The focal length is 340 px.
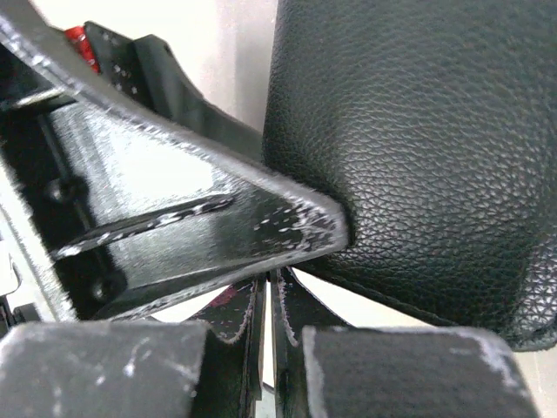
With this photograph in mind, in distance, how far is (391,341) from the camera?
0.033 metres

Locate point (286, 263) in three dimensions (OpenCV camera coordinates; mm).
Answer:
(3, 15, 103)

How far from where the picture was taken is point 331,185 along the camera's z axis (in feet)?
0.363

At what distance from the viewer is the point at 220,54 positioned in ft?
0.744

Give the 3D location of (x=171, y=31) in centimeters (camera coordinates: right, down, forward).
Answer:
(-8.2, -13.7, 25.7)

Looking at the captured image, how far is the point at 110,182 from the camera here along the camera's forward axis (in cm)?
9.8

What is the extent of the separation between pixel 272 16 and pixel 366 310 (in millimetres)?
175

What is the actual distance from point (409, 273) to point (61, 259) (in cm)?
9.7

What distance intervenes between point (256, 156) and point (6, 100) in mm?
113

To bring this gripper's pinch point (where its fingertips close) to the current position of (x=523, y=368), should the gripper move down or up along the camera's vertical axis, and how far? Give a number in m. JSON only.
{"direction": "down", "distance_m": 0.045}

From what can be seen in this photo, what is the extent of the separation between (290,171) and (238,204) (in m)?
0.031

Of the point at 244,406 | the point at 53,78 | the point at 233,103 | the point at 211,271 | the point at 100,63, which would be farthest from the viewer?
the point at 233,103

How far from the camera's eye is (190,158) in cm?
9.5

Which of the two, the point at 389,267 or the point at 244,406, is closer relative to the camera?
the point at 244,406

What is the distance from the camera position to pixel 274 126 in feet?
0.419

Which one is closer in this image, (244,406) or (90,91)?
(244,406)

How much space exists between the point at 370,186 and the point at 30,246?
95mm

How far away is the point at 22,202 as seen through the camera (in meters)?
0.085

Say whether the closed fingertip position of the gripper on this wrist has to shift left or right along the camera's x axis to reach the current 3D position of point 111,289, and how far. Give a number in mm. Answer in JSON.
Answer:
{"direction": "left", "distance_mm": 47}

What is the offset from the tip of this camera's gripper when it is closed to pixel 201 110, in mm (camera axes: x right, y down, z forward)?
(-37, -74, 30)

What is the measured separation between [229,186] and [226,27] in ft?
0.553

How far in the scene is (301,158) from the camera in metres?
0.118

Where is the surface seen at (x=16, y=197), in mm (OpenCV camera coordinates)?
(-66, -4, 85)

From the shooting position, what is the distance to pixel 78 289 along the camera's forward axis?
9.6cm

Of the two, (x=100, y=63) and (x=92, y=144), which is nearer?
(x=92, y=144)

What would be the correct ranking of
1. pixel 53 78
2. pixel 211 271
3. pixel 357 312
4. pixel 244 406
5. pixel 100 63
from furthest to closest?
pixel 357 312 > pixel 100 63 > pixel 211 271 > pixel 53 78 > pixel 244 406

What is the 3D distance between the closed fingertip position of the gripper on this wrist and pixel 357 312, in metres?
0.068
